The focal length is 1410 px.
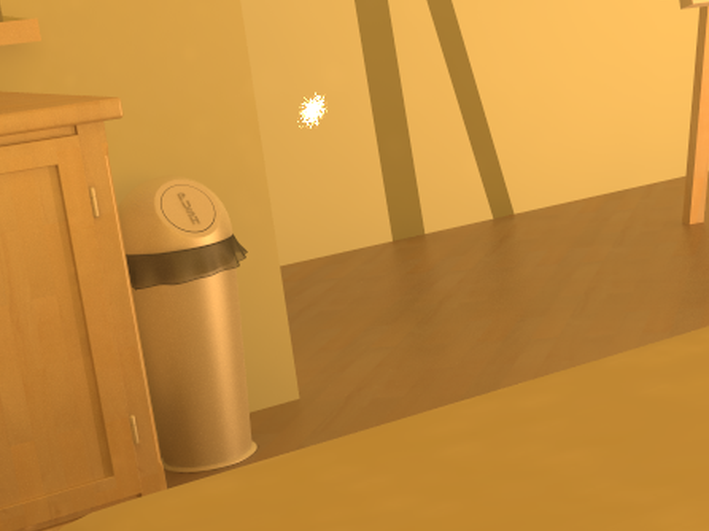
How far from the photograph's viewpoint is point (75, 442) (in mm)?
2090

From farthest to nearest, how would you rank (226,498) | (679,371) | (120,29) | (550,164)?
(550,164) → (120,29) → (679,371) → (226,498)

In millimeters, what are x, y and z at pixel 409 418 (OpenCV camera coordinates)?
(54, 149, 1369)

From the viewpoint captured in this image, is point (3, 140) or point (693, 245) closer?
point (3, 140)

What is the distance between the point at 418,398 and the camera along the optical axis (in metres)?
2.90

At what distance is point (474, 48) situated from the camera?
4.74m

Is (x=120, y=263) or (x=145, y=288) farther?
(x=145, y=288)

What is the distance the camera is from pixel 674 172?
5.21 meters

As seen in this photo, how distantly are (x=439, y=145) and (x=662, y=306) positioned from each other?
1.52 m

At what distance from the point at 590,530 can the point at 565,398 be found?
0.34m

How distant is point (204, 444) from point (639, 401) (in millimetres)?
1437

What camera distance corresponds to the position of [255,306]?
2945mm

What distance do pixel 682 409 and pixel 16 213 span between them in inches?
42.5

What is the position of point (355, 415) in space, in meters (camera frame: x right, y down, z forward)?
(0.00, 0.30, 2.84)

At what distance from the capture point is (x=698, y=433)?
1.21 m

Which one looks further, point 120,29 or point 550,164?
point 550,164

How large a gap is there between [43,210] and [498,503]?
3.59 feet

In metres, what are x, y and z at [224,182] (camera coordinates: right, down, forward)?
(-0.26, -0.17, 2.88)

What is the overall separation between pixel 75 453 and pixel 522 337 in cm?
141

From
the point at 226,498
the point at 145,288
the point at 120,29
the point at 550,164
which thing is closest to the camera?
the point at 226,498

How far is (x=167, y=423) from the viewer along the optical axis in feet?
8.66

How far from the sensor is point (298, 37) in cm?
445

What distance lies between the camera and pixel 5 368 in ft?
6.67
